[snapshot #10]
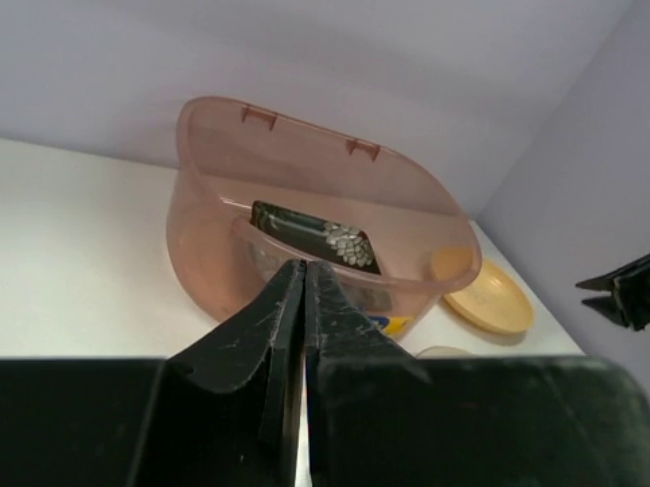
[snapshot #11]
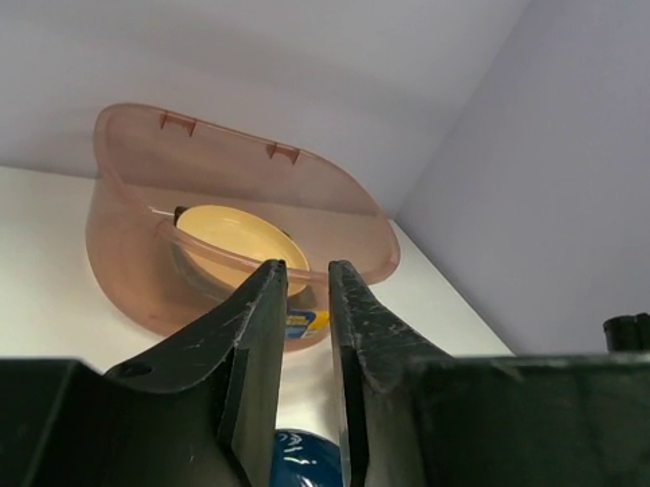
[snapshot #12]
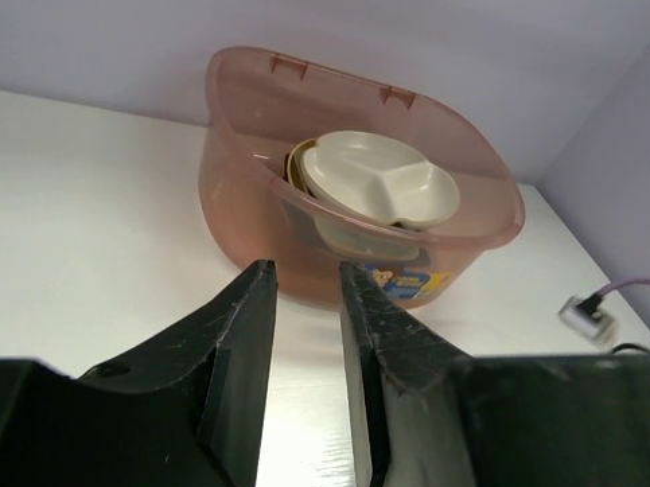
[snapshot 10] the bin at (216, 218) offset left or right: left by 102 mm
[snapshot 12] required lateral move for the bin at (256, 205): left
